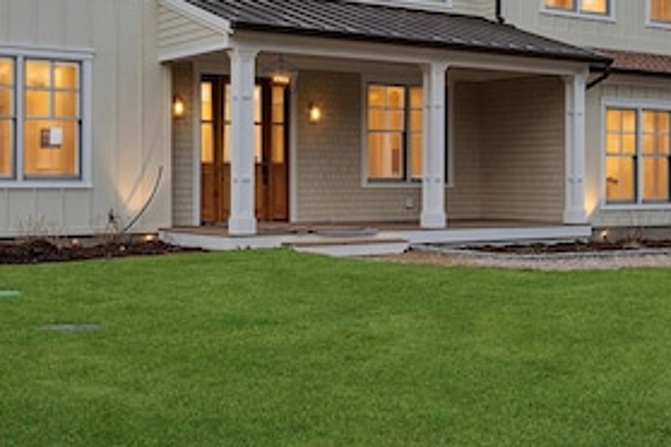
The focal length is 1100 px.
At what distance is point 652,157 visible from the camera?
759 inches

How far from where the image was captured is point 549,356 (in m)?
7.20

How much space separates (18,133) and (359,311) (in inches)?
272

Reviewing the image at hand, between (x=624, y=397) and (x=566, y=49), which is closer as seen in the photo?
(x=624, y=397)

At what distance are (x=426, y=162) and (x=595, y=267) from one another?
140 inches

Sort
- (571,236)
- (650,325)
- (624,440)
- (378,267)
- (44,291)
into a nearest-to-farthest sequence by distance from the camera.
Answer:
(624,440) → (650,325) → (44,291) → (378,267) → (571,236)

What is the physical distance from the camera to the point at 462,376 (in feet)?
21.7

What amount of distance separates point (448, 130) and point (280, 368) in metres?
12.9

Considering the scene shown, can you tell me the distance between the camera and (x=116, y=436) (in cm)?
521

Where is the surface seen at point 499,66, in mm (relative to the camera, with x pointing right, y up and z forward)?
(2469, 2377, 16335)

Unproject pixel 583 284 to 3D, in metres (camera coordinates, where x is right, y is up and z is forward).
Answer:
(2.53, -0.62, 11.19)

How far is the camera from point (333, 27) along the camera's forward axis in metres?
14.5

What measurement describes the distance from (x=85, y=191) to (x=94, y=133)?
2.55ft

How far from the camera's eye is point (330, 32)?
14248 millimetres

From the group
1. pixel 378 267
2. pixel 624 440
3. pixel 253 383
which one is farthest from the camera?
pixel 378 267

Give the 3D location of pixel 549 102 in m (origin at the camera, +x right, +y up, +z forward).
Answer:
(3.60, 2.04, 18.22)

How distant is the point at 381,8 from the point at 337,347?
10.8 metres

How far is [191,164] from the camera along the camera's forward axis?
52.5ft

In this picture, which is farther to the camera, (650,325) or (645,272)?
(645,272)

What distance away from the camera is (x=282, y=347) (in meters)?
7.50

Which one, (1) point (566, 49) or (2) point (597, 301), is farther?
(1) point (566, 49)

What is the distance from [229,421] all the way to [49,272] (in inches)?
268

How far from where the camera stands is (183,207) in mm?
15947
